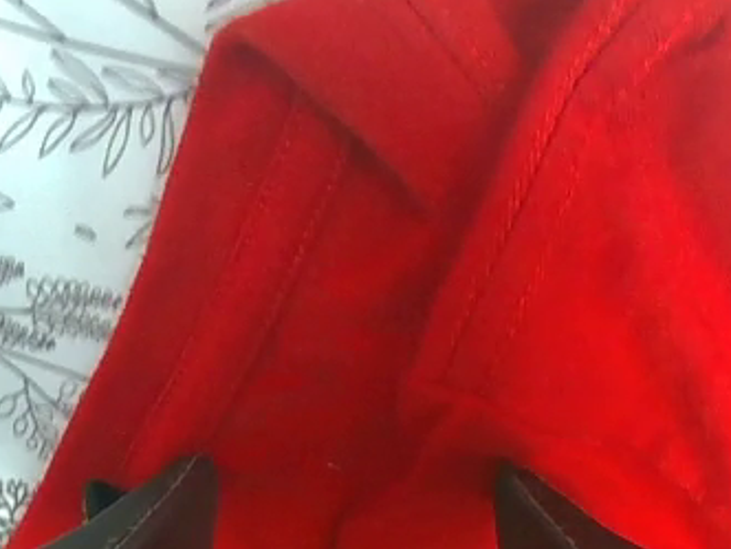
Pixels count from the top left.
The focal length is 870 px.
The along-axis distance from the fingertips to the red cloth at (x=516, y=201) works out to 19 mm.
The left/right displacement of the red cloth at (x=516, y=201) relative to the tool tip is 25 mm right.
